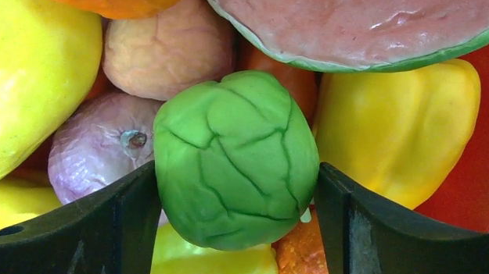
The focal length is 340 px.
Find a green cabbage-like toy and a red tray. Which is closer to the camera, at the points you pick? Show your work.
Green cabbage-like toy: pixel (234, 145), depth ≈ 11.2 cm
Red tray: pixel (478, 200), depth ≈ 14.9 cm
Comparison: 11.2 < 14.9
Closer: green cabbage-like toy
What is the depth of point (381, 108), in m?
0.143
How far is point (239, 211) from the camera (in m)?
0.114
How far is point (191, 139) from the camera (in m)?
0.114
